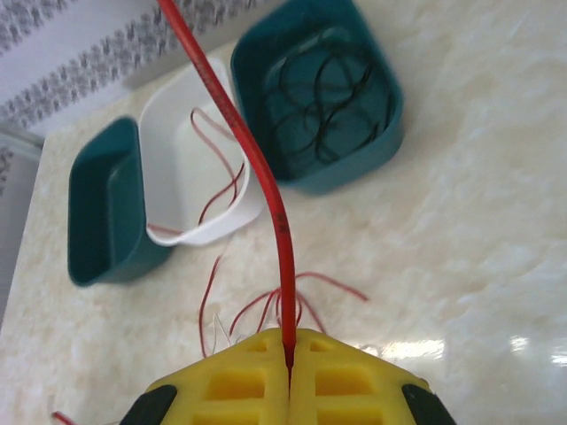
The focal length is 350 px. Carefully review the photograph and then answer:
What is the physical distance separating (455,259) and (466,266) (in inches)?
0.40

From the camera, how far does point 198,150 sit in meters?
0.518

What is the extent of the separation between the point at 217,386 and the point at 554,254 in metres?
0.314

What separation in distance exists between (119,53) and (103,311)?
423 mm

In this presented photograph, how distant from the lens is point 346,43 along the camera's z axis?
435mm

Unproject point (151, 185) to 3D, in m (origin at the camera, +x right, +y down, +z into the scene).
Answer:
(-0.178, -0.042, 0.469)

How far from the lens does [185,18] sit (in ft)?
1.704

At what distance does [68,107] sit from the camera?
0.708 m

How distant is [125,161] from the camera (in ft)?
1.963

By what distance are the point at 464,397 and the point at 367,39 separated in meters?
0.347

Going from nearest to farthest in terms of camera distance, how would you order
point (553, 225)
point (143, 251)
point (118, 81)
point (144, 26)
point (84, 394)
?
point (553, 225) → point (143, 251) → point (84, 394) → point (144, 26) → point (118, 81)

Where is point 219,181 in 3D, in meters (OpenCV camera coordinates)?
(-0.089, -0.049, 0.482)

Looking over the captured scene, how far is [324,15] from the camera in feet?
1.436

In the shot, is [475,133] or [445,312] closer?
[445,312]

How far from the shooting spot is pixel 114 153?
587mm

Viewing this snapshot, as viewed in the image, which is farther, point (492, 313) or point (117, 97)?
point (117, 97)

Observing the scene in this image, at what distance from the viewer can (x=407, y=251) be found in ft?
1.106
